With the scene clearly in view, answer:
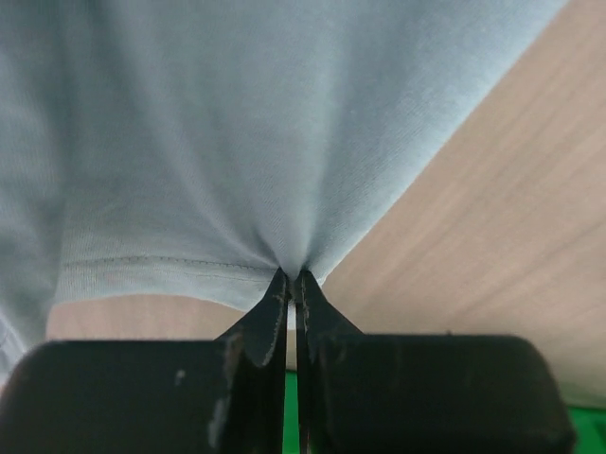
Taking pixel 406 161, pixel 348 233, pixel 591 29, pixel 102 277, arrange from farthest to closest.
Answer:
pixel 102 277 → pixel 348 233 → pixel 406 161 → pixel 591 29

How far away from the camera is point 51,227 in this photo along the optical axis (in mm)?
136

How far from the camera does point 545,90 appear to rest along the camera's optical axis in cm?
8.7

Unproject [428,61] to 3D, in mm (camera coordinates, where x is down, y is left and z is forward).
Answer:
(-40, -30, 88)

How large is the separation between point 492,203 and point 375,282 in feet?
0.194

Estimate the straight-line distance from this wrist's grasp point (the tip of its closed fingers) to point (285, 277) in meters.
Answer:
0.015

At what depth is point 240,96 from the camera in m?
0.097

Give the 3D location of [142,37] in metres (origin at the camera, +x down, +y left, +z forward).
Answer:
(-0.044, 0.037, 0.084)

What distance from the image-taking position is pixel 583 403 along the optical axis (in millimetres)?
298

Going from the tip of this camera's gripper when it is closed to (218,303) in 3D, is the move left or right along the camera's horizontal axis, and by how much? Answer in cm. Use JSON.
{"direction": "left", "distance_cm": 3.7}

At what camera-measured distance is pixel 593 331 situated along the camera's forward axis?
0.192 metres

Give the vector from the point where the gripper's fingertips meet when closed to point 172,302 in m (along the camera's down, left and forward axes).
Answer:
(0.017, 0.060, 0.031)

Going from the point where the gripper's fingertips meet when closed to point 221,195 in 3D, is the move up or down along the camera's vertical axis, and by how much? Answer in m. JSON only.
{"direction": "up", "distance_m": 0.029}

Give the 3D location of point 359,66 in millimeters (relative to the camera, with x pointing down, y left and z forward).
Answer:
(-40, -14, 91)

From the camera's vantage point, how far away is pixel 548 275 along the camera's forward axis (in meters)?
0.151

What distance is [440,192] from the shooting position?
115 mm

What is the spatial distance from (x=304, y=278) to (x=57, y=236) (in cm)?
9.6

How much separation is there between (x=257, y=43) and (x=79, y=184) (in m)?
0.078

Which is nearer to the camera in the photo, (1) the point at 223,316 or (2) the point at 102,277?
(2) the point at 102,277

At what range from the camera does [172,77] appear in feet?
0.303

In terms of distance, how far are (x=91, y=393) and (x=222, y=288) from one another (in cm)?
13.6

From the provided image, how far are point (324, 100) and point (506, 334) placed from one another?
0.169m

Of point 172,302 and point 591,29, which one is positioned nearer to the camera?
point 591,29

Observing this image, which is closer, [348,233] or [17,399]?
[17,399]

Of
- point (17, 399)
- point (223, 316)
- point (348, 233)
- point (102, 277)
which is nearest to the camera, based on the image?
point (17, 399)

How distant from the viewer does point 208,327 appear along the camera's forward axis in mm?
202

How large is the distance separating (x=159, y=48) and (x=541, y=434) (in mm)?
97
